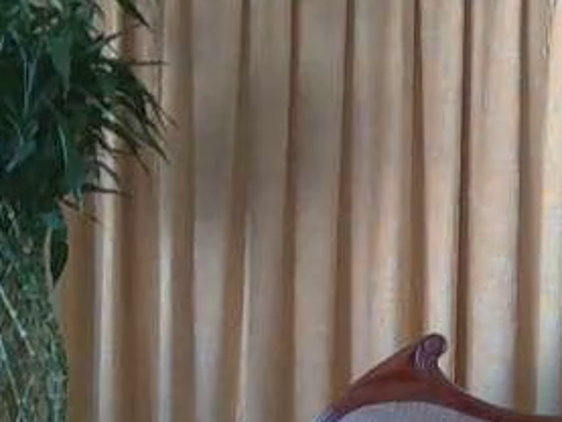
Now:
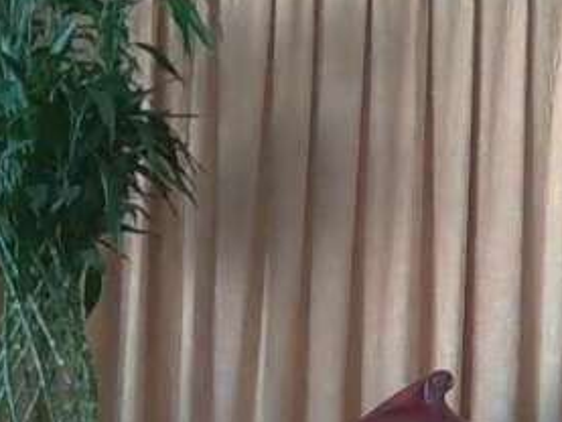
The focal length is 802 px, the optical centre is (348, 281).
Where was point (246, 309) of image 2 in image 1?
[227, 271]
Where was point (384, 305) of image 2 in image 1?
[373, 264]
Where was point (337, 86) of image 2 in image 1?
[319, 30]
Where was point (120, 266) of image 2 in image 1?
[91, 229]
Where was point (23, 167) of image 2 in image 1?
out of view
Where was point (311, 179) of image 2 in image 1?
[293, 131]
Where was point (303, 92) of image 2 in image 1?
[282, 37]
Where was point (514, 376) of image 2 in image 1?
[511, 337]
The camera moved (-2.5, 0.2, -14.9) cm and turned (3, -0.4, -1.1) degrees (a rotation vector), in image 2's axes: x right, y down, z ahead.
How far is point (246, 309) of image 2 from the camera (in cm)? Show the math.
Same point in image 1: (227, 271)
Lens distortion: small
Without the rotation = (227, 271) rotated by (-3, 0.4, 1.1) degrees = (232, 311)
Disparity in x = 232 - 246 = -14 px
Pixels from centre = 232 - 348 = -116 px
Depth = (focal length * move right - pixels from centre * move ahead) / disparity = (802 * (-2.5) - (-116) * (-14.9)) / (-14) = (-2005 - 1728.4) / (-14) = -3733.4 / (-14) = 266.7 cm
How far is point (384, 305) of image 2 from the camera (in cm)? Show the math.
Same point in image 1: (373, 264)
Lens distortion: small
Without the rotation = (373, 264) rotated by (-3, 0.4, 1.1) degrees = (379, 307)
Disparity in x = 379 - 384 = -5 px, too small to triangulate
Estimated depth: about 260.5 cm
